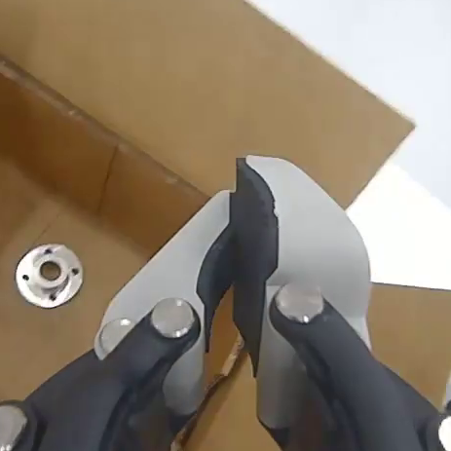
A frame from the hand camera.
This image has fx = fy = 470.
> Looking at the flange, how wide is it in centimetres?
5.6 centimetres.
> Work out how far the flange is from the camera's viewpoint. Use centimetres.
41.9 centimetres.
